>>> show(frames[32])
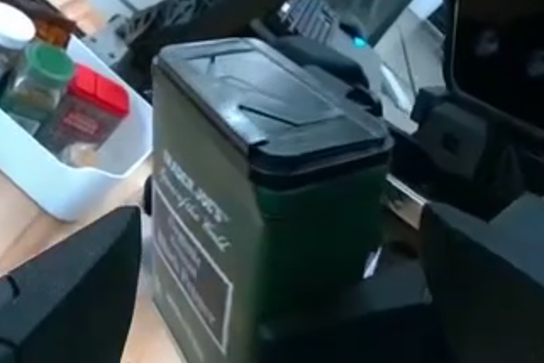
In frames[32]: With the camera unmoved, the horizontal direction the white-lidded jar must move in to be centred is right.
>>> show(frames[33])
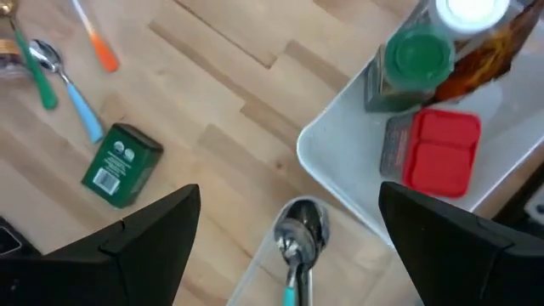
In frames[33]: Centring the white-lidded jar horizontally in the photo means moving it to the left.
